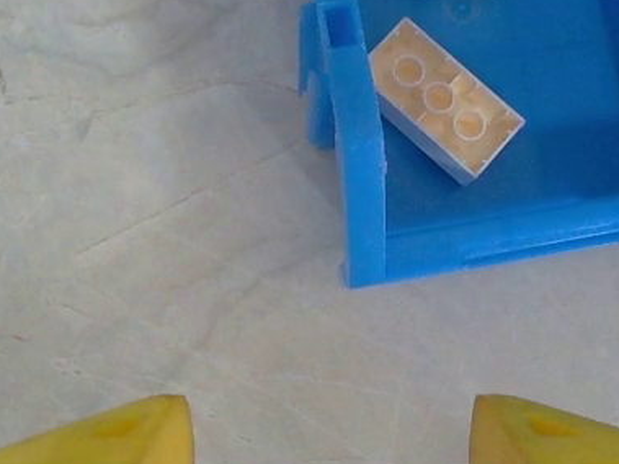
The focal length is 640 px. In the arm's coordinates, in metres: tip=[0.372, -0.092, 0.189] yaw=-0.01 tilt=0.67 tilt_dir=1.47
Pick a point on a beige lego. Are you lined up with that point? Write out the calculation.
Beige lego: pixel (435, 100)
Where the gripper would land if lowered vertically: (299, 366)
Offset right in the image ≈ 0.053 m
Offset up in the image ≈ 0.103 m
Image right, in the arm's axes = (cos(yaw), sin(yaw)) = (cos(-0.01), sin(-0.01)) = (1.000, -0.010)
Image up, in the arm's axes = (-sin(yaw), cos(yaw)) = (0.010, 1.000)
Move = offset right × image right + offset up × image up = 0.053 × (1.000, -0.010) + 0.103 × (0.010, 1.000) = (0.054, 0.102) m
Target = tip + move = (0.372, -0.092) + (0.054, 0.102) = (0.426, 0.010) m
Distance to move = √(0.054² + 0.102²) = 0.115 m
Lined up (within 0.02 m)? 0.115 ≥ 0.02, so no
